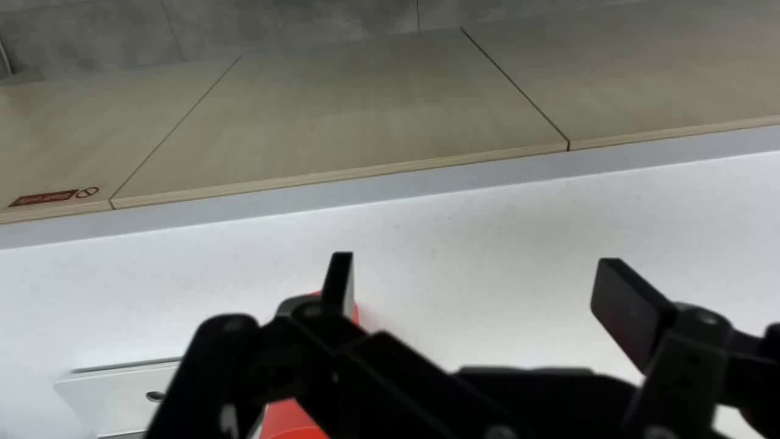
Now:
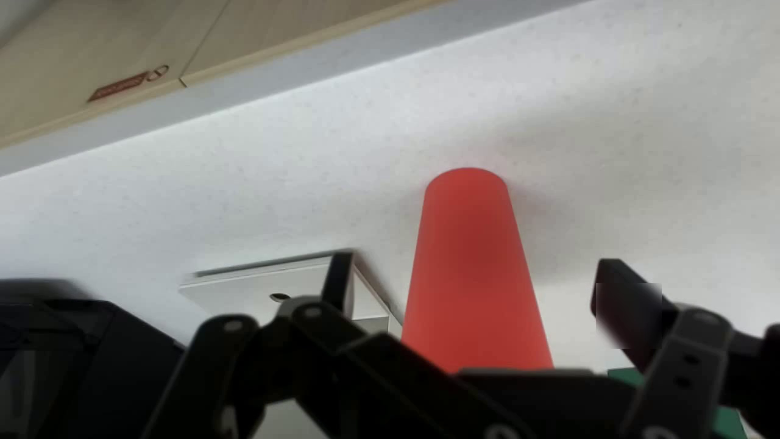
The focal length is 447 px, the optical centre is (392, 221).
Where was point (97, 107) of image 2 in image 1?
[18, 213]
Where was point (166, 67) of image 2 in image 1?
[95, 188]
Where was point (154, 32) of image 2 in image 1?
[83, 157]
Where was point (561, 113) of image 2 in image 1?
[392, 260]
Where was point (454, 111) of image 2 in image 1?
[325, 250]
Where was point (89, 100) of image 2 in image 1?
[10, 205]
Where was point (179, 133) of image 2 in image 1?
[112, 243]
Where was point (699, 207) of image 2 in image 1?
[483, 331]
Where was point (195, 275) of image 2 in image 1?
[73, 372]
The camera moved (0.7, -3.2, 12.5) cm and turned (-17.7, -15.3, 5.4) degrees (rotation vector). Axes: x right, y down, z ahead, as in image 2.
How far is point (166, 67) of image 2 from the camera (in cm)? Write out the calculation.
In image 1: (95, 188)
Lens distortion: small
With the camera's turn undone = (95, 188) rotated by (17.7, 15.3, -5.4) degrees = (225, 77)
Disparity in x = 225 - 166 = 59 px
Pixels from centre = 225 - 392 = -167 px
Depth = (focal length * move right - pixels from centre * move ahead) / disparity = (447 * 0.7 - (-167) * 12.5) / 59 = (312.9 - (-2087.5)) / 59 = 2400.4 / 59 = 40.7 cm
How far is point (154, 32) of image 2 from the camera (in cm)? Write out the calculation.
In image 1: (83, 157)
Lens distortion: small
With the camera's turn undone = (83, 157) rotated by (17.7, 15.3, -5.4) degrees = (208, 48)
Disparity in x = 208 - 154 = 54 px
Pixels from centre = 208 - 392 = -184 px
Depth = (focal length * move right - pixels from centre * move ahead) / disparity = (447 * 0.7 - (-184) * 12.5) / 54 = (312.9 - (-2300)) / 54 = 2612.9 / 54 = 48.4 cm
